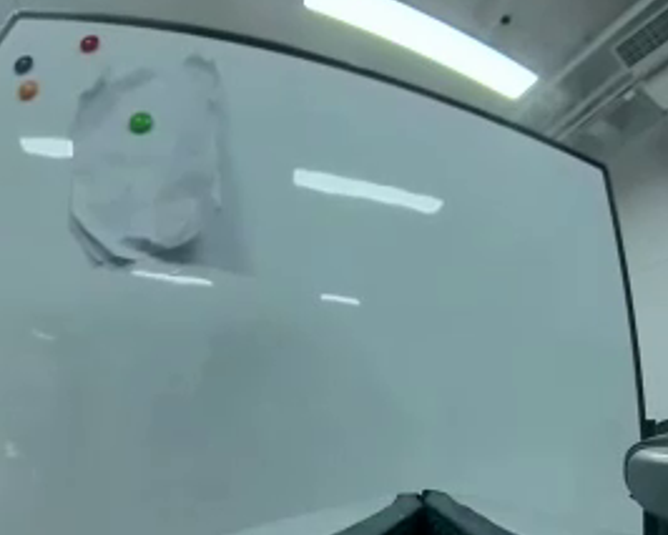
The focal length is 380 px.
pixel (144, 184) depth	47 centimetres
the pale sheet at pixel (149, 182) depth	47 centimetres
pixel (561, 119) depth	223 centimetres
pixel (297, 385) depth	44 centimetres
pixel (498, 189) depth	62 centimetres
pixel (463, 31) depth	159 centimetres
